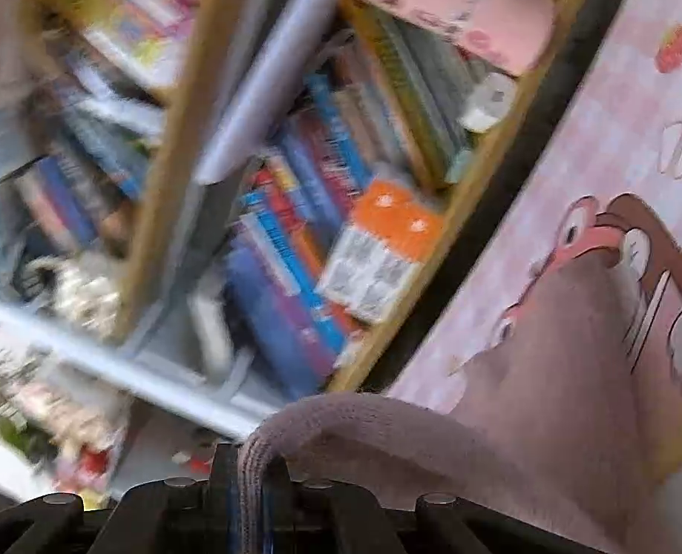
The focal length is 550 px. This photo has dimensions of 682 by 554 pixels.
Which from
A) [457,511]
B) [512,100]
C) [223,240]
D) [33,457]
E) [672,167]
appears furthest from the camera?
[33,457]

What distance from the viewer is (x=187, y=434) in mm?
1107

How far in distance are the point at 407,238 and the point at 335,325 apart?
0.593ft

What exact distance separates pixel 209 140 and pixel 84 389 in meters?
0.39

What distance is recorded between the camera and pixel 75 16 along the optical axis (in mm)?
520

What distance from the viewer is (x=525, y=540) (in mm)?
72

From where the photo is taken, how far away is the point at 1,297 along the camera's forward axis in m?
0.65

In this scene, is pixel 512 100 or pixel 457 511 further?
pixel 512 100

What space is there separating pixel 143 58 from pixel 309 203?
0.24 metres

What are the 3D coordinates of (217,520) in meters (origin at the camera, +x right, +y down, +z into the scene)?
(-0.020, 0.041, 0.087)

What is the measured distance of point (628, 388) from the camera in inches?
8.86

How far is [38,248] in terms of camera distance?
643 mm

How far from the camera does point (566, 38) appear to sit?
1.415 ft

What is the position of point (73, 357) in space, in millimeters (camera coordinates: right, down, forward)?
(-348, 103, 662)

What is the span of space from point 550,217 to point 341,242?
0.774ft

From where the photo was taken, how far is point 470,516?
78 mm

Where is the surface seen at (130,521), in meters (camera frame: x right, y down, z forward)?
(-0.031, 0.037, 0.073)

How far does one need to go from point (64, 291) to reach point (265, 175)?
30.0 centimetres

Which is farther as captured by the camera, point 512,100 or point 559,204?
point 512,100

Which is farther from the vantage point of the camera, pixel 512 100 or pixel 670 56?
pixel 512 100

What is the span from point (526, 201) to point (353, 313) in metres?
0.28

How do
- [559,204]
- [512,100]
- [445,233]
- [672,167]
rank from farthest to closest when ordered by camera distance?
[445,233], [512,100], [559,204], [672,167]

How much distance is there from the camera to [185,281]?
2.760 feet
